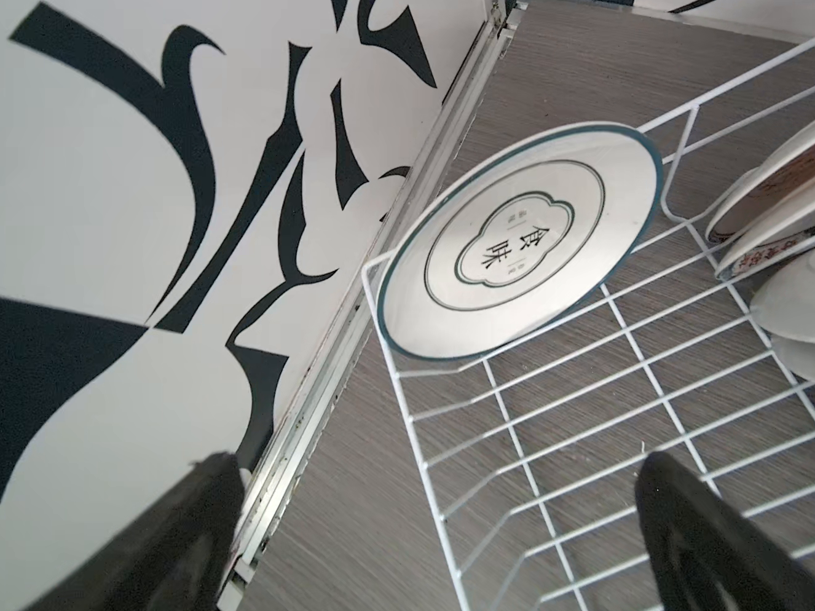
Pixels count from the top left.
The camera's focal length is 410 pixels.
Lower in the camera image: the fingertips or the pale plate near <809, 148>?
The fingertips
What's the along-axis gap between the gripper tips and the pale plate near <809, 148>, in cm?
Approximately 14.0 cm
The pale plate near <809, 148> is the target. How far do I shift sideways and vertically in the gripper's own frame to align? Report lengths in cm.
18.8 cm to the right, 3.7 cm up
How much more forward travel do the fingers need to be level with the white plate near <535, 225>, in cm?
Approximately 17.6 cm
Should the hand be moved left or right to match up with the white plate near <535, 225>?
Right
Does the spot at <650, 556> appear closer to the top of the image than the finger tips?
No
